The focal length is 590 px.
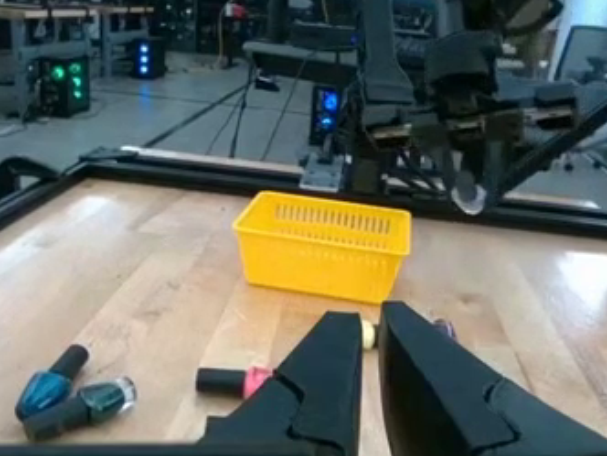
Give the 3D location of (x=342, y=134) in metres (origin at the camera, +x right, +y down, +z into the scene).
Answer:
(0.050, -0.118, 0.751)

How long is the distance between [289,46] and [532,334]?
0.971m

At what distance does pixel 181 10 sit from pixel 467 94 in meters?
4.713

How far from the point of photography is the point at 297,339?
0.454 m

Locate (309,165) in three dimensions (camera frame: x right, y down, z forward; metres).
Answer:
(0.009, -0.089, 0.844)

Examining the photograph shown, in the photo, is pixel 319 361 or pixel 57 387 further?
pixel 57 387

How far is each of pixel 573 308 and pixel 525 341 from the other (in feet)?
0.319

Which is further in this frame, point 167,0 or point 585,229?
point 167,0

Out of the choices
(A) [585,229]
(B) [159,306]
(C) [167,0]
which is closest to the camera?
(B) [159,306]

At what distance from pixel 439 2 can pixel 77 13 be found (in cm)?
430.2

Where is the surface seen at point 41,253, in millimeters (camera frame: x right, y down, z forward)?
(-243, 24, 551)

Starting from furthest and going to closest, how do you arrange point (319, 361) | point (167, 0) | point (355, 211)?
point (167, 0) → point (355, 211) → point (319, 361)

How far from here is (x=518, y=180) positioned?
728 millimetres

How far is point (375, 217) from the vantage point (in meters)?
0.589

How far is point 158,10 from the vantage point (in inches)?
185.59

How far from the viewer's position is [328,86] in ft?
4.027

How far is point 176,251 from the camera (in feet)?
1.917

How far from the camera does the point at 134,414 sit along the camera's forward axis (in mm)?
358

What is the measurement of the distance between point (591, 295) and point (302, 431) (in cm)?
58.8

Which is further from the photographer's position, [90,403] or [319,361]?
[90,403]

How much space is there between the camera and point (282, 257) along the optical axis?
0.504 meters

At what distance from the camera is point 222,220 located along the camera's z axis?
0.670 m
